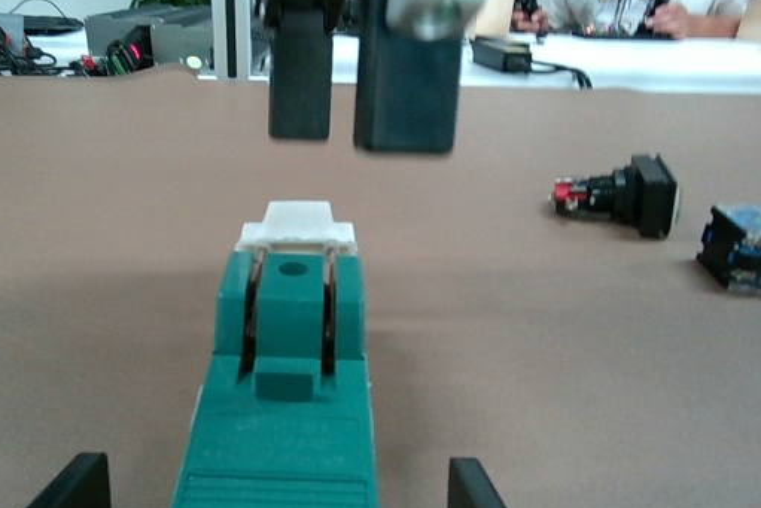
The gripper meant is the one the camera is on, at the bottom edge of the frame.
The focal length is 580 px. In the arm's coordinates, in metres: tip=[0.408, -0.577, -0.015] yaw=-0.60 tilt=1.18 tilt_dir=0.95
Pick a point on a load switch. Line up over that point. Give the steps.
Load switch: at (285, 458)
Where the gripper would land: (278, 489)
Gap right in the picture ≈ 0.002 m
Gap up in the picture ≈ -0.023 m, ignoring height (the point only appears above the landing spot because of the viewpoint)
Picture right, in the arm's axes = (cos(yaw), sin(yaw)) = (cos(-0.60), sin(-0.60)) = (0.825, -0.565)
Picture up, in the arm's axes = (-sin(yaw), cos(yaw)) = (0.565, 0.825)
Move = gap right * picture right + gap up * picture up = 0.002 * (0.825, -0.565) + (-0.023) * (0.565, 0.825) = (-0.011, -0.020) m
New position = tip + move = (0.408, -0.577) + (-0.011, -0.020) = (0.397, -0.597) m
Distance to move = sqrt((-0.011)^2 + (-0.020)^2) = 0.023 m
Lined up before the move (within 0.02 m)? 0.023 >= 0.02, so no
